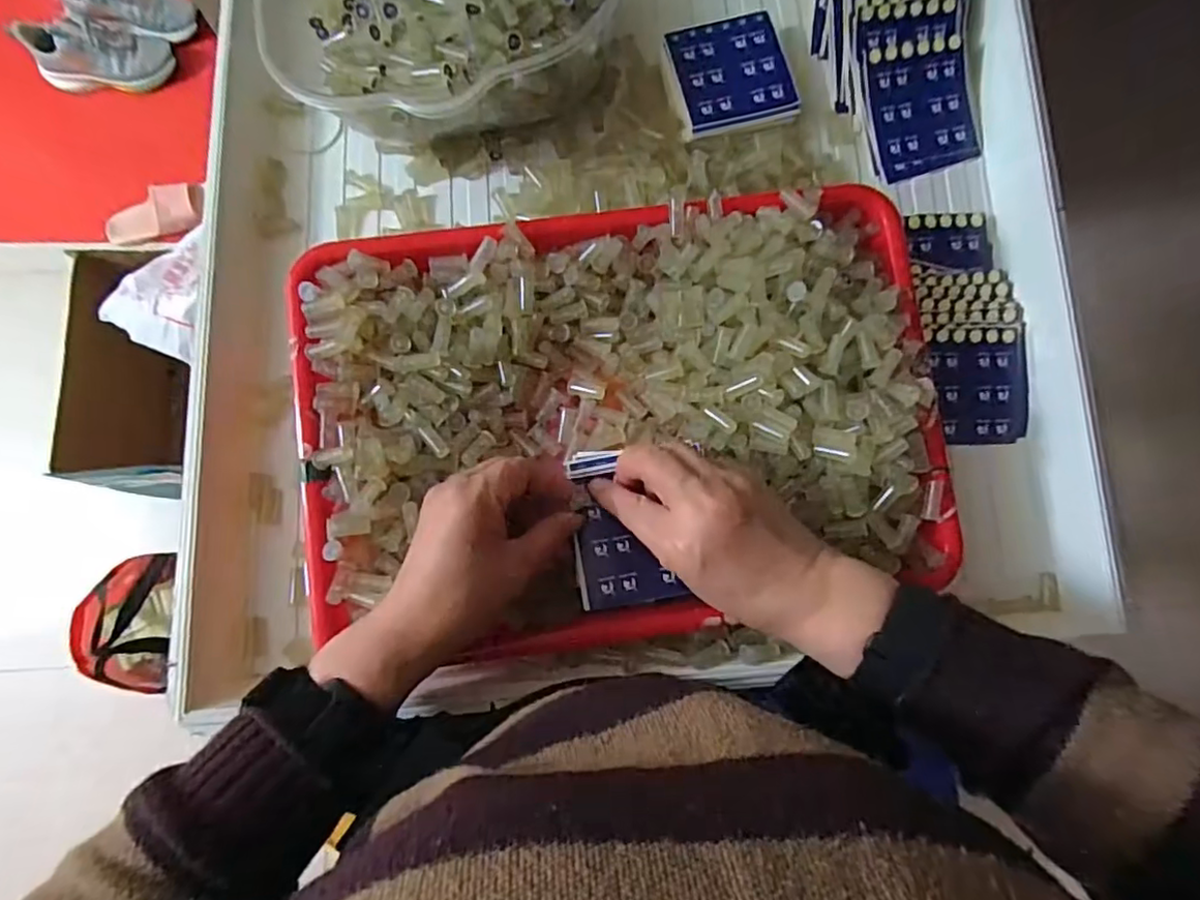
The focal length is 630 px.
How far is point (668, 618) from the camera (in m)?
0.368
